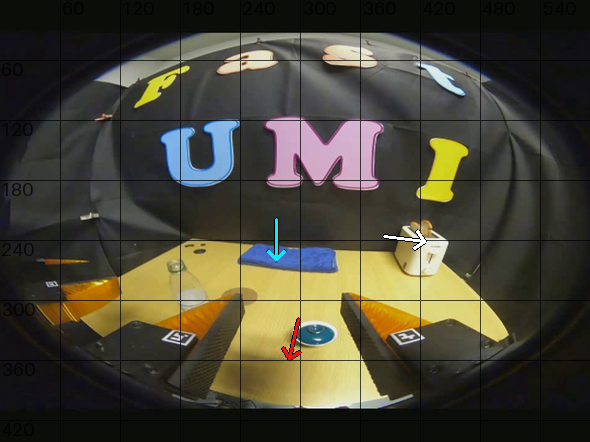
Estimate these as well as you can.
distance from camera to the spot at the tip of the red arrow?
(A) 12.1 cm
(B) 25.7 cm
(B) 25.7 cm
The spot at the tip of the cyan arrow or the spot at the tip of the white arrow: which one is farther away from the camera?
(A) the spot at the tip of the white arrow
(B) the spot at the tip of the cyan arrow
(B) the spot at the tip of the cyan arrow
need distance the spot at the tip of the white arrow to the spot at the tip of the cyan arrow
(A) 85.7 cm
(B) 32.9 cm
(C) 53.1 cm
(C) 53.1 cm
